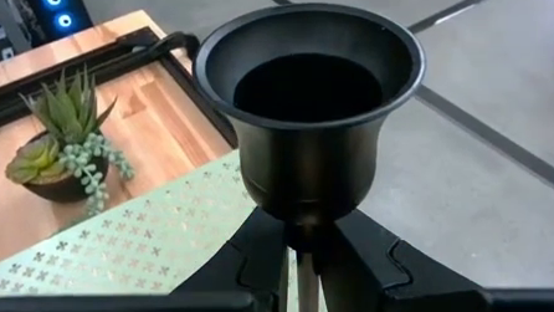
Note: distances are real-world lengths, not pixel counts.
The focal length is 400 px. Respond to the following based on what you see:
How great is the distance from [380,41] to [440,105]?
1774 millimetres

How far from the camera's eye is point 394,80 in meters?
0.081

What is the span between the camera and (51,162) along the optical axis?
0.423m

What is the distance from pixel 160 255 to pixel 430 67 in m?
1.862

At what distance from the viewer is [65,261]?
0.269m

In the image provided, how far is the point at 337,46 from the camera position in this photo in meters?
0.090

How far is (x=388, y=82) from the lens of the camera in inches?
3.29

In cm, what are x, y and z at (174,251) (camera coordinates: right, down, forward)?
(-6.8, 6.3, 26.8)

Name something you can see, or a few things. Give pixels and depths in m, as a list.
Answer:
- black slim-stemmed candle stick holder (308,83): 0.094 m

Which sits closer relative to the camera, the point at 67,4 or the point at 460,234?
the point at 460,234

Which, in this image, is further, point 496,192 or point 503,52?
point 503,52

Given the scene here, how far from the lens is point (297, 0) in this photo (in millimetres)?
2351

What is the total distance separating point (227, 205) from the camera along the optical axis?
290mm

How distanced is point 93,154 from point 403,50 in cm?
42.1

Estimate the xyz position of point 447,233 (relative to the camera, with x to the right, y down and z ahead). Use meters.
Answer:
(0.552, 0.248, 1.321)

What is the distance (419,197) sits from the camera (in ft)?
4.662

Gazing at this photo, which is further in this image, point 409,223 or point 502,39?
point 502,39

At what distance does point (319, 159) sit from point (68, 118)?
42.3 centimetres
